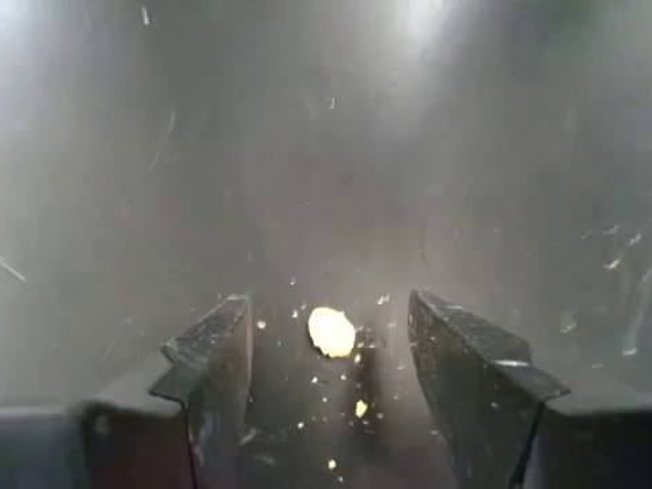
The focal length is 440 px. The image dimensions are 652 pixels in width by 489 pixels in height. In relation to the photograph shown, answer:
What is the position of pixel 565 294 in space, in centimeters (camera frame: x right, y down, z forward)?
(7.4, 1.5, 14.4)

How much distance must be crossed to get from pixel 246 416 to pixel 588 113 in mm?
156

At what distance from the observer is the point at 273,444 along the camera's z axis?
0.391 ft

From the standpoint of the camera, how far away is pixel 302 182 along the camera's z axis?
0.143 metres

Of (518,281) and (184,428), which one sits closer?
(184,428)

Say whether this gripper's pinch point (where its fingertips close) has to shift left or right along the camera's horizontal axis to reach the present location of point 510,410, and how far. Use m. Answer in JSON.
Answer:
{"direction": "right", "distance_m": 0.027}

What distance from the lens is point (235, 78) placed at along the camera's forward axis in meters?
0.152

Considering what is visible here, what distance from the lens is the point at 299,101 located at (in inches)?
6.00

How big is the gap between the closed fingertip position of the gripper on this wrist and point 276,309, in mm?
25

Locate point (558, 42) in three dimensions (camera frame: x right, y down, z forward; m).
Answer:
(0.088, -0.076, 0.174)

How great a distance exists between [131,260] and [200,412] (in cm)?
7.5

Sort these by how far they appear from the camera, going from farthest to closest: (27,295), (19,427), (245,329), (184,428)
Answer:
(27,295)
(245,329)
(184,428)
(19,427)

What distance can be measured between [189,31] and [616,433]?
0.165m

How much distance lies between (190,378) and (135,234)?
0.080 meters

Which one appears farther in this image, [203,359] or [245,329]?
[245,329]

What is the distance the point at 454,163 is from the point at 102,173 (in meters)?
0.116

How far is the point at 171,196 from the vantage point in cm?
13.6

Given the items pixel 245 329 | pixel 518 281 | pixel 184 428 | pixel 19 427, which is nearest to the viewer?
pixel 19 427

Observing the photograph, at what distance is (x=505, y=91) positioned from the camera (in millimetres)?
164

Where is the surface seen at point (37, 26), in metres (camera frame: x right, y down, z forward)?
(-0.104, -0.079, 0.148)

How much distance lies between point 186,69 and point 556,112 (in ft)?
0.433

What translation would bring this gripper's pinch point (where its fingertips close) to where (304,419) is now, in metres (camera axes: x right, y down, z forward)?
(-0.007, 0.031, 0.012)

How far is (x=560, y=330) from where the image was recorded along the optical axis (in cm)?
14.0

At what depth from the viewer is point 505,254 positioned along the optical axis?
0.145 meters

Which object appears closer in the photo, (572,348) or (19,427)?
(19,427)

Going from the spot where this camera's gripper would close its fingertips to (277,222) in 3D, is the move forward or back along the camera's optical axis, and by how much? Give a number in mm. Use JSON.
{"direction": "forward", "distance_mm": 28}

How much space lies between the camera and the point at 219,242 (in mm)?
134
